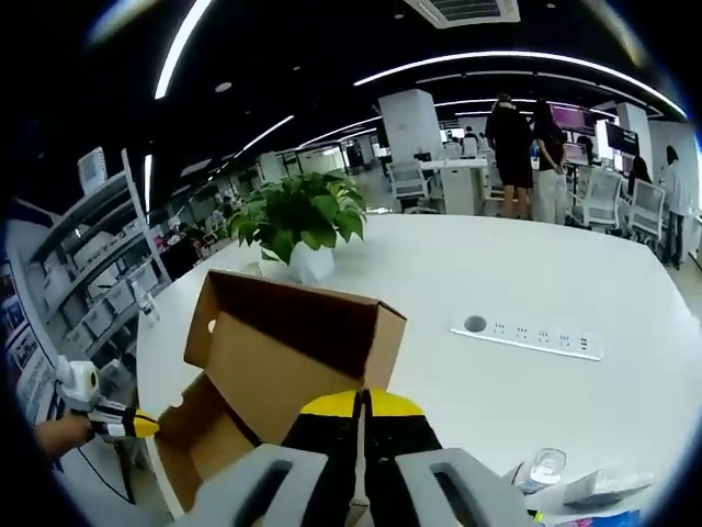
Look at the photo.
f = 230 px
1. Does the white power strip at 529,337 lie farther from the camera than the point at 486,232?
No
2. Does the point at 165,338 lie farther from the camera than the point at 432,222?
No
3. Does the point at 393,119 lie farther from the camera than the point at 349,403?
Yes
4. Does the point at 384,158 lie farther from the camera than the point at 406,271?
Yes
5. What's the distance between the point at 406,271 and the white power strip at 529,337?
13.5 inches
